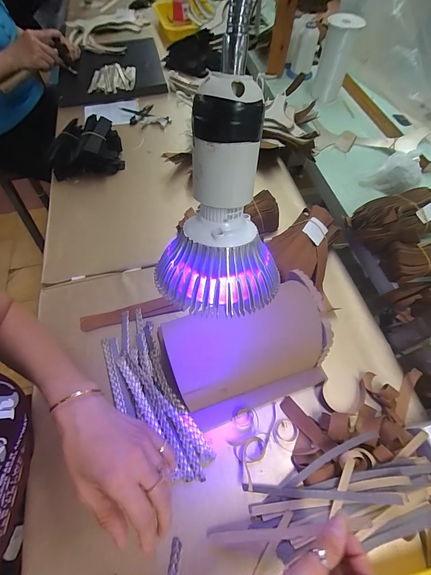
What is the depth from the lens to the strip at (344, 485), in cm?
32.9
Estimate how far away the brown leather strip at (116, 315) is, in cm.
45.8
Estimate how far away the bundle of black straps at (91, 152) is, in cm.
66.9
